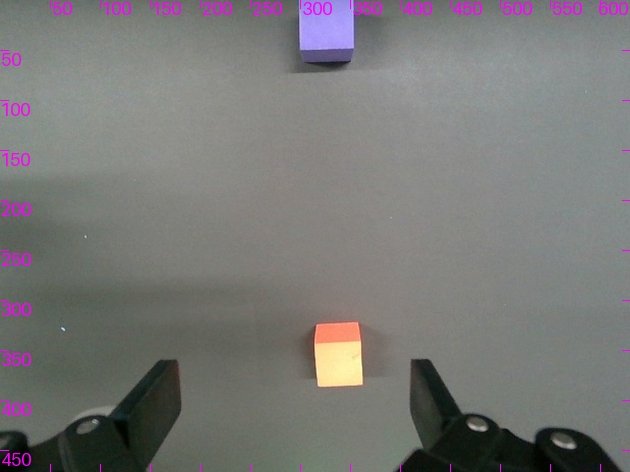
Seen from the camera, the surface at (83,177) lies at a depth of 54 cm.
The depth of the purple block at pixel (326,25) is 44 cm.
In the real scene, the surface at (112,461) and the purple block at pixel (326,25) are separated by 46 cm, point to point.
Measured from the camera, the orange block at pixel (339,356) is 51 cm away.
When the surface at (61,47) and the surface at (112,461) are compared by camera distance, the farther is the surface at (61,47).
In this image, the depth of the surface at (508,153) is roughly 51 cm.
